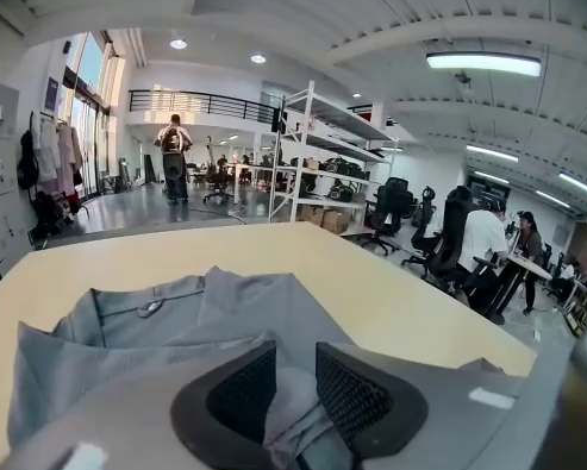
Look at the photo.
Operator: Work out how far the surface at <420, 268> is from the camera's viewpoint. Report lengths in m.
Robot: The surface at <420, 268> sits about 2.32 m away.
Operator: Does the surface at <395, 208> sit beyond the 1 m mark from the camera?
Robot: Yep
Operator: In this picture, how far from the camera is the surface at <405, 112>? Report lengths in m.
Robot: Estimated at 3.18 m.
Operator: How far does the surface at <312, 200> lie from the point of view of this shot? Report lengths in m.
Robot: 2.27 m.
